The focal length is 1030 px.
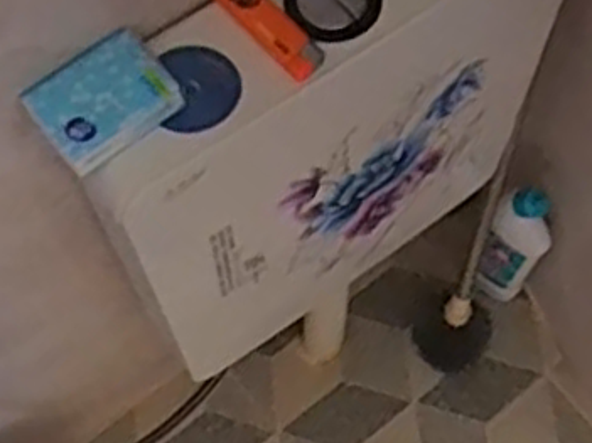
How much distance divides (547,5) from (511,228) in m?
0.394

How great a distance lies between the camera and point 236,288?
76.8cm

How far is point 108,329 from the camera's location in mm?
938

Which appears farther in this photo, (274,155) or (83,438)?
(83,438)

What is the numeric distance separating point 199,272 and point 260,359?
1.645 ft

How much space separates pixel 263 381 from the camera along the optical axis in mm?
1179

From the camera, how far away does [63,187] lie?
681 millimetres

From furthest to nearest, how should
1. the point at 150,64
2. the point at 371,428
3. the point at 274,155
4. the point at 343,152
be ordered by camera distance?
1. the point at 371,428
2. the point at 343,152
3. the point at 274,155
4. the point at 150,64

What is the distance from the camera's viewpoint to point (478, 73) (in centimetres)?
75.0

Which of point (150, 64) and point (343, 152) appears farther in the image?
point (343, 152)

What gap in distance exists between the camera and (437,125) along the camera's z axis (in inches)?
30.32

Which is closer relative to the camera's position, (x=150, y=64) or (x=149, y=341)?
(x=150, y=64)

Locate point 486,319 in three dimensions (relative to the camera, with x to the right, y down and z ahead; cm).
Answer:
(22.1, 11.3, 118.6)

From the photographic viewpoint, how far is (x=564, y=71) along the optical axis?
97.9 centimetres

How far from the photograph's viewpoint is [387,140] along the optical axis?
730 millimetres

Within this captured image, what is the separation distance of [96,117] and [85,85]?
0.022m

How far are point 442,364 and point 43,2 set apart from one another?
0.768m

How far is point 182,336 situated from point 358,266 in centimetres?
19.4

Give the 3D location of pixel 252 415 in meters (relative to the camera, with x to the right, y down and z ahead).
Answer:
(-0.050, 0.222, 1.166)

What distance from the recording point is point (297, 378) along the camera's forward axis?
118.2 centimetres

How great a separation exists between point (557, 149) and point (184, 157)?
57.5 cm

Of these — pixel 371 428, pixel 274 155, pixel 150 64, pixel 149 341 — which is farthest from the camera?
pixel 371 428

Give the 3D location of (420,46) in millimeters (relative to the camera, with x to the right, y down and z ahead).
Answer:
(78, -110, 648)
